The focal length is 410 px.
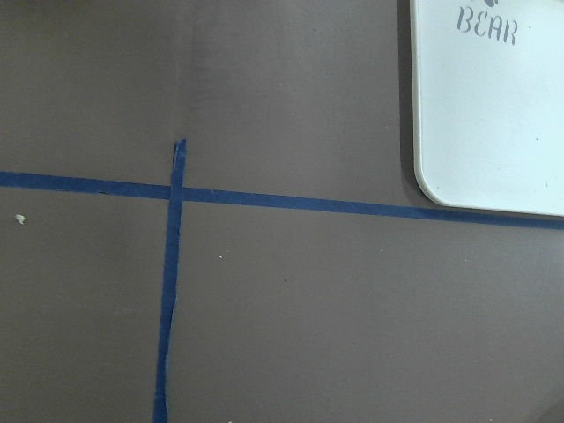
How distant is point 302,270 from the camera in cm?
31.5

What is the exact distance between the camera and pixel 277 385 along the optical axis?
297 millimetres

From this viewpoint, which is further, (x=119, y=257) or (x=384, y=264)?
(x=384, y=264)

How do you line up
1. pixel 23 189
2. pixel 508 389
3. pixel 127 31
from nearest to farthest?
pixel 23 189 < pixel 127 31 < pixel 508 389

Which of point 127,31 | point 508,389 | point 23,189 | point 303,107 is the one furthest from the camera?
point 508,389

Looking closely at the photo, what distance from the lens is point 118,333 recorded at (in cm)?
26.4

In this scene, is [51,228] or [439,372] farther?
[439,372]

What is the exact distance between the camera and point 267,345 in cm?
29.8

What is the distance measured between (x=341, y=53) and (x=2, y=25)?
249 millimetres

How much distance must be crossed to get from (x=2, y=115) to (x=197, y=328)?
18.5cm

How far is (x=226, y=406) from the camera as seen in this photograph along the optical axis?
282mm

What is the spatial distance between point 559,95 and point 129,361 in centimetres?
49.4

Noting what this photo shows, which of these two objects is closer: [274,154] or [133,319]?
[133,319]

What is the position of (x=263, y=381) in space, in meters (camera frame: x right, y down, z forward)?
(-0.014, 0.120, 0.293)

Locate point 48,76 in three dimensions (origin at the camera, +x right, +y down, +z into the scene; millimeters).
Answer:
(-154, -90, 268)

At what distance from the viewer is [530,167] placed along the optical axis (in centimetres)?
41.4

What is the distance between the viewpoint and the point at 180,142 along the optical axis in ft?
0.962

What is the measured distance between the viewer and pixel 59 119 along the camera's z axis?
268 mm

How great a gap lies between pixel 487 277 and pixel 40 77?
395mm

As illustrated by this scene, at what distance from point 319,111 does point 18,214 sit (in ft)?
0.746

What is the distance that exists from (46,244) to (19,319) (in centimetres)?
4.7

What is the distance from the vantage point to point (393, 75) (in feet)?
1.210

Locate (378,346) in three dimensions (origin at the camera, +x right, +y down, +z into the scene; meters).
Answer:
(0.077, 0.107, 0.330)
